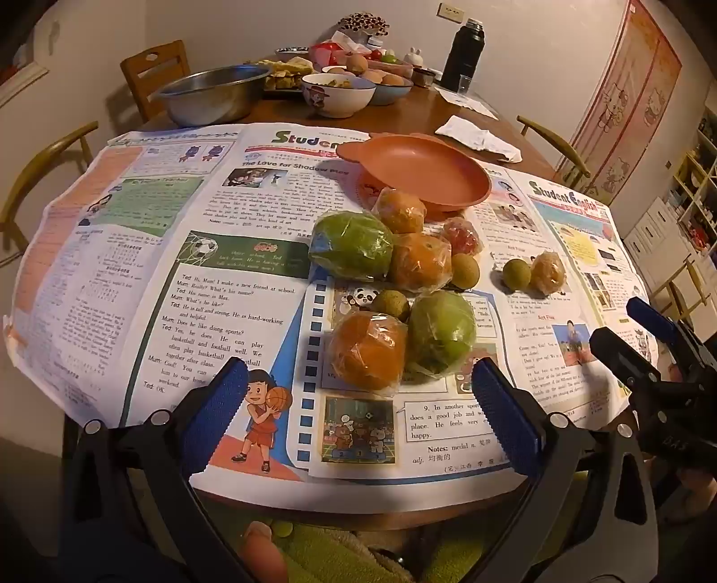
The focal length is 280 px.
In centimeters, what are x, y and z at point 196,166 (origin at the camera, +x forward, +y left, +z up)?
(24.6, 17.8, 13.2)

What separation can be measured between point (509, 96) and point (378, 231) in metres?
1.48

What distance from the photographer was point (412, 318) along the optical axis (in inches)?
5.78

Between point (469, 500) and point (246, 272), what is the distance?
0.20 m

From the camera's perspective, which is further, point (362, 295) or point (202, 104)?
point (202, 104)

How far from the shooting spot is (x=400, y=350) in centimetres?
13.2

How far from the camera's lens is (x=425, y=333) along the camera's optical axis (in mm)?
136

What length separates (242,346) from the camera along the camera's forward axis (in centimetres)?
14.9

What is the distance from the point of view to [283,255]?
193 mm

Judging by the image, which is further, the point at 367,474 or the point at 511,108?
the point at 511,108

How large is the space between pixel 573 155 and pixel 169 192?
1409 millimetres

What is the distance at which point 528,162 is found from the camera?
1.438 feet

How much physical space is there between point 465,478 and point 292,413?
103 millimetres

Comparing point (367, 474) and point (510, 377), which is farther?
point (510, 377)

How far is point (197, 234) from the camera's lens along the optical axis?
191mm

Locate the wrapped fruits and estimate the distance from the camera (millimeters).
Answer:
(420,262), 170 millimeters

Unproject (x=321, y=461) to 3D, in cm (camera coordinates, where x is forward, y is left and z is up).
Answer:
(11.8, 1.8, -8.8)

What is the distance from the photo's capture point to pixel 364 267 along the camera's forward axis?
168mm
